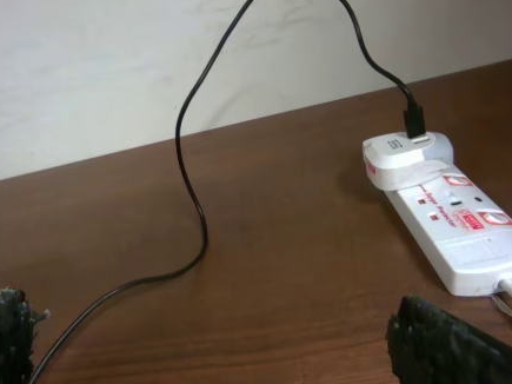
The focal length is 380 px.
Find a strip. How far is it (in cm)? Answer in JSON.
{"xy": [459, 218], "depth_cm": 28.8}
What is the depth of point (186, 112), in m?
0.617
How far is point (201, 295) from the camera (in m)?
0.325
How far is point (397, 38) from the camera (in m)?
0.561
